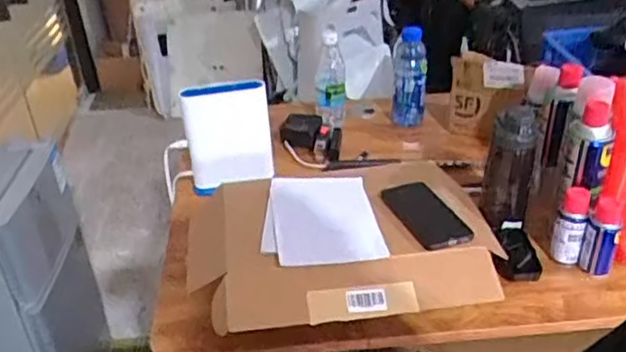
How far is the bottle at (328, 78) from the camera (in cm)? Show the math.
Endpoints: (328, 28), (332, 127)
Physical size ≈ 20.0 cm
Apparent size = √((332 − 328)² + (127 − 28)²) = 99 px
Focal length ≈ 640 px
Distance from the camera = focal length × physical size / apparent size = 640 × 20.0 / 99 = 129.3 cm
